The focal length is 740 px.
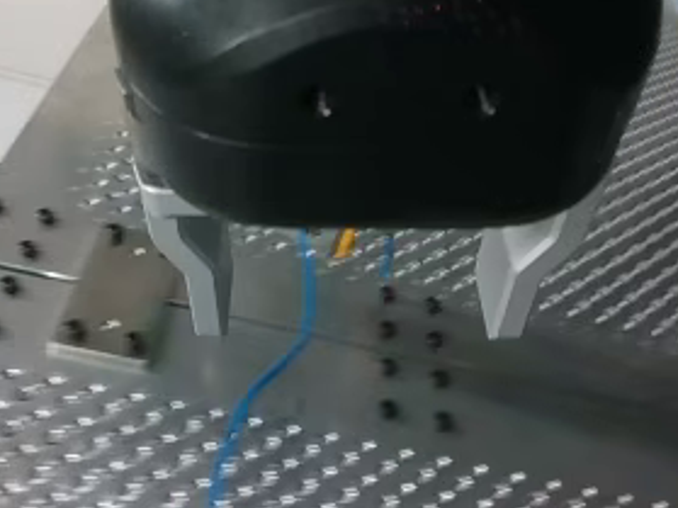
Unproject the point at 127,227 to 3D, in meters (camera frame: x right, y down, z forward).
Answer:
(-0.129, -0.016, 0.447)

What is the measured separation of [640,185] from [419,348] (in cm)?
31.8

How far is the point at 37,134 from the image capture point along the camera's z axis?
496mm

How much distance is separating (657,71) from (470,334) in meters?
0.536

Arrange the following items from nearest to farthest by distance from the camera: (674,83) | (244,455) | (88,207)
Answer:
(244,455), (88,207), (674,83)

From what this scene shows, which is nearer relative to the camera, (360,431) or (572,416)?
(360,431)

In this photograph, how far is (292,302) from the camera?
1.445 feet

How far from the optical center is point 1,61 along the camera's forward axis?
5.467ft

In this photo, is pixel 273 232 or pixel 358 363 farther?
pixel 273 232

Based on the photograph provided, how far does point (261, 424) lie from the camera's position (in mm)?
370

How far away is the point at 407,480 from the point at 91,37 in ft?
1.443

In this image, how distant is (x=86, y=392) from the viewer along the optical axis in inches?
14.14

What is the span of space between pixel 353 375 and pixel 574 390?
0.138 metres

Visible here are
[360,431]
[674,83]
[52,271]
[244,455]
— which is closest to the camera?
[244,455]

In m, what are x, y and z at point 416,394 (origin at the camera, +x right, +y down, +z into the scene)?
(0.043, 0.079, 0.411)

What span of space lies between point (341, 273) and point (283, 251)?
0.131ft

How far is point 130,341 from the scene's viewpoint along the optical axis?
0.382 m

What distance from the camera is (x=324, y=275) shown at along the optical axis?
1.524 ft

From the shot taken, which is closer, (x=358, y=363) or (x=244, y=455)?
(x=244, y=455)

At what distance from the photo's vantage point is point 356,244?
496 mm

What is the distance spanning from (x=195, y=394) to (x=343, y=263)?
146 millimetres

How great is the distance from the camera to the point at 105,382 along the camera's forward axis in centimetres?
36.5

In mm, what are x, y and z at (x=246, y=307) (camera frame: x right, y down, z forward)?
(-54, 31, 427)
